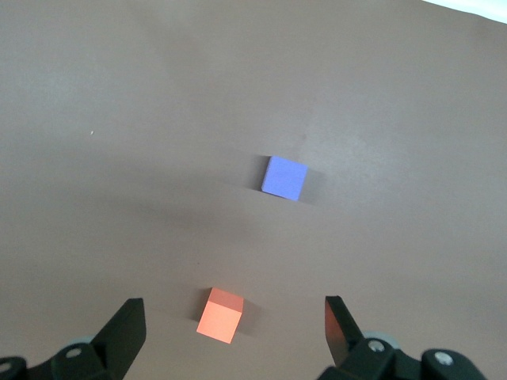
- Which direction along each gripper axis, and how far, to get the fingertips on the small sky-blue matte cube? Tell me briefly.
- 6.0 centimetres right, 3.9 centimetres up and 33.9 centimetres forward.
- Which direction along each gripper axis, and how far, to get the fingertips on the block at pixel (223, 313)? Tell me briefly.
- 4.1 centimetres left, 18.8 centimetres down and 33.7 centimetres forward.
